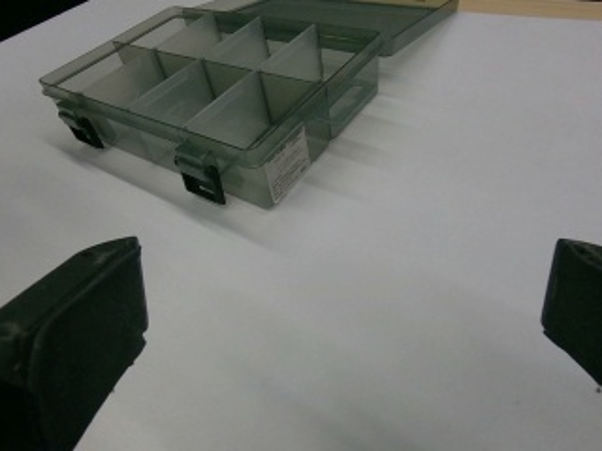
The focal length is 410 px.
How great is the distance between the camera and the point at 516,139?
226 millimetres

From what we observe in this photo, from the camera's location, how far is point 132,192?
248mm

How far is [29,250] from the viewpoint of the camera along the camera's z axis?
0.748 ft

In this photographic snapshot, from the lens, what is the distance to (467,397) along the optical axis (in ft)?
0.47

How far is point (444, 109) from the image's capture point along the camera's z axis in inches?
10.02

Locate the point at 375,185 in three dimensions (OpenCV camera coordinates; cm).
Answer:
(4.0, -2.2, 22.0)

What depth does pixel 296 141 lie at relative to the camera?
0.697ft

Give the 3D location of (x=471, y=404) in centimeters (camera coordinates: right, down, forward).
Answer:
(5.9, 6.3, 14.1)

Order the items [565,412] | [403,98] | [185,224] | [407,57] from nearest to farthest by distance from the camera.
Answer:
[565,412] < [185,224] < [403,98] < [407,57]

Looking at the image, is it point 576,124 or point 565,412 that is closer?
point 565,412

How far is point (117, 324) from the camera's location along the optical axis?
0.08 metres

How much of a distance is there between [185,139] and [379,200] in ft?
0.34

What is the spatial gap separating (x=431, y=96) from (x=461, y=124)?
0.115ft

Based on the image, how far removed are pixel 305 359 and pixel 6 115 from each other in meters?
0.34

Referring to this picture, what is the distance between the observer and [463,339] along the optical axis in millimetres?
157

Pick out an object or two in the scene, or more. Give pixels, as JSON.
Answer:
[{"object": "box", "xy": [219, 85]}]

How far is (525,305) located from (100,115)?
253 millimetres

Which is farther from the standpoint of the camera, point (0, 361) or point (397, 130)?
point (397, 130)
